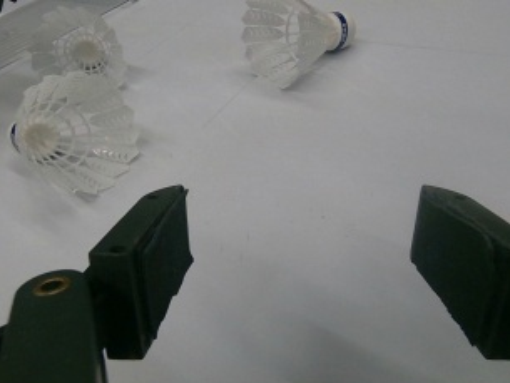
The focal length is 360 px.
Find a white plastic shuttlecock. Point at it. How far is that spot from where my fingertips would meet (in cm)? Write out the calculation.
Where the fingertips would meet: at (300, 221), depth ≈ 11.2 cm
White plastic shuttlecock: at (310, 25), depth ≈ 22.7 cm
Forward = object depth − fingertip depth = 22.7 − 11.2 = 11.5 cm
Right of the fingertips ≈ 1.5 cm
Down from the fingertips ≈ -11.6 cm
Total distance = √(forward² + right² + down²) = √(11.5² + 1.5² + (-11.6)²) = 16.4 cm
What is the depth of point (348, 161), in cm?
19.0
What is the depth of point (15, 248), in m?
0.178
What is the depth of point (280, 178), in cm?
18.8
